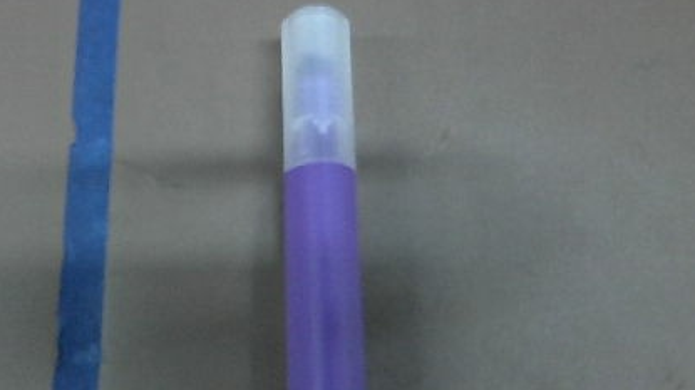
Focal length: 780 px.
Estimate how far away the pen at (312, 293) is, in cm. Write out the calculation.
Physical span ≈ 1.5 cm
Endpoints: (287, 295), (360, 292)
Apparent span = √((360 − 287)² + (295 − 292)²) = 73 px
Distance from the camera = focal length × physical span / apparent span = 780 × 1.5 / 73 = 16.0 cm
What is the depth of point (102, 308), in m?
0.18
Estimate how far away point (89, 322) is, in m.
0.17
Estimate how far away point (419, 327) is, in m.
0.17
